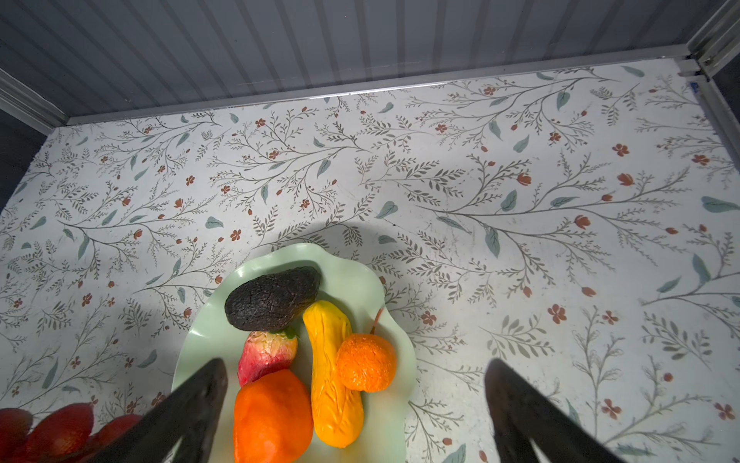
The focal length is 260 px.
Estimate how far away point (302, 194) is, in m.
0.376
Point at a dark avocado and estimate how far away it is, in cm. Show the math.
Pixel: (271, 299)
Edges: (225, 313), (316, 292)
Span in pixels = sqrt((316 - 225)**2 + (313 - 292)**2) = 93 px
Real span ~ 8.4 cm
Depth = focal length * real span / span in pixels = 260 * 8.4 / 93 = 23.5 cm
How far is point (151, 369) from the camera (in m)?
0.320
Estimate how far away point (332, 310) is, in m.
0.269
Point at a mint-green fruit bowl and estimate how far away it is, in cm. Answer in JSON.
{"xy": [350, 286], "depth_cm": 26.2}
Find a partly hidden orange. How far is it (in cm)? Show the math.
Pixel: (273, 421)
Edges: (234, 416), (311, 416)
Span in pixels = 311 - 234 = 77 px
Real span ~ 6.6 cm
Depth = focal length * real span / span in pixels = 260 * 6.6 / 77 = 22.3 cm
